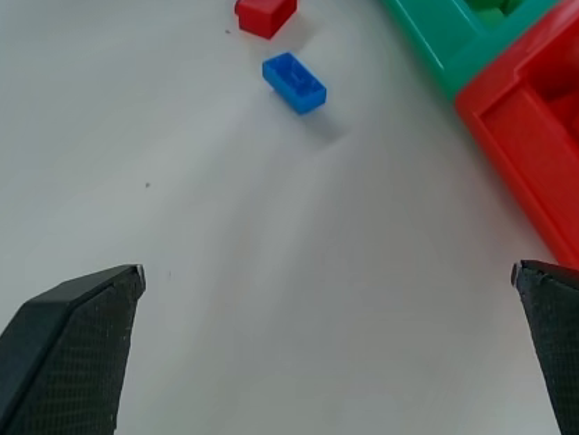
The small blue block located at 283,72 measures 0.7 in across.
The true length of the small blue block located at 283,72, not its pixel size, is 1.2 in.
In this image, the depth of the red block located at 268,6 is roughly 10.8 in.
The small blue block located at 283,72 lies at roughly 9.9 in from the camera.
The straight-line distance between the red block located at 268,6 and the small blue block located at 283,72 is 1.8 in.
